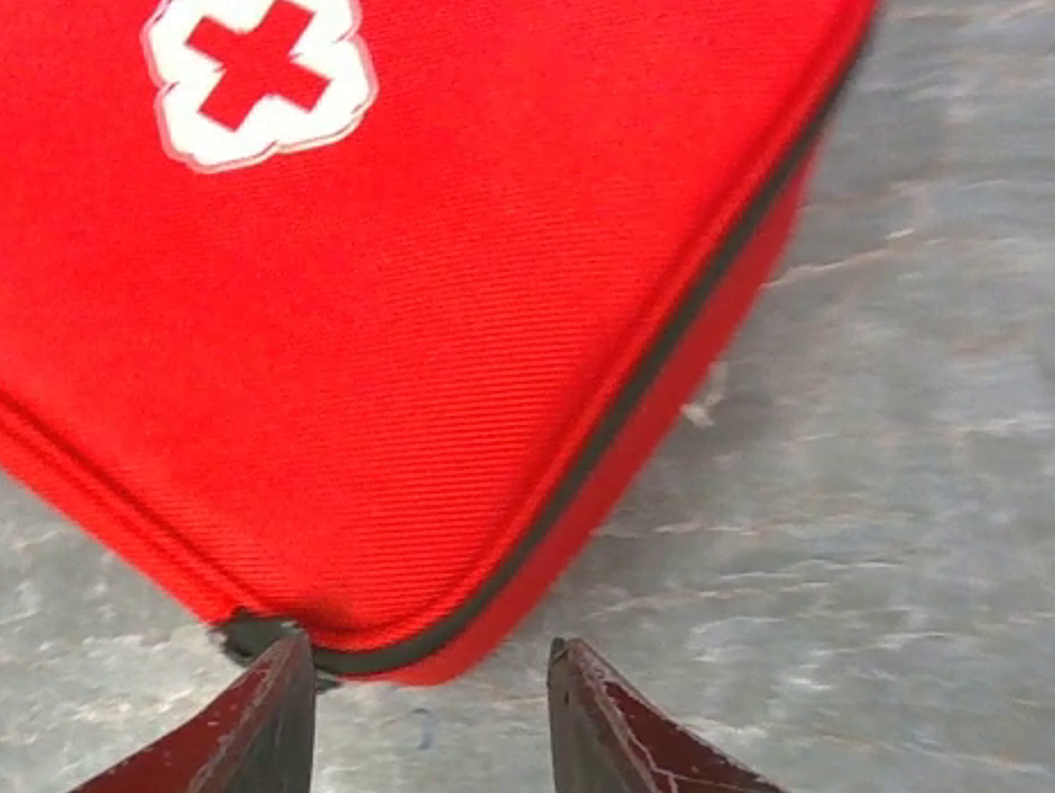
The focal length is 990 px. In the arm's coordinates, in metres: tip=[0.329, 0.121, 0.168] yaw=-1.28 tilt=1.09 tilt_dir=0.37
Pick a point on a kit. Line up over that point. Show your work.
Kit: pixel (300, 259)
Going straight down, the gripper lands at: (514, 700)
Offset right in the picture ≈ -0.043 m
Offset up in the picture ≈ 0.101 m
Picture right, in the arm's axes = (cos(yaw), sin(yaw)) = (cos(-1.28), sin(-1.28)) = (0.287, -0.958)
Picture up, in the arm's axes = (-sin(yaw), cos(yaw)) = (0.958, 0.287)
Move = offset right × picture right + offset up × picture up = -0.043 × (0.287, -0.958) + 0.101 × (0.958, 0.287) = (0.084, 0.070) m
Goal = tip + move = (0.329, 0.121) + (0.084, 0.070) = (0.413, 0.191) m
Length of the move = √(0.084² + 0.070²) = 0.109 m
Lined up before the move (within 0.02 m)? 0.109 ≥ 0.02, so no
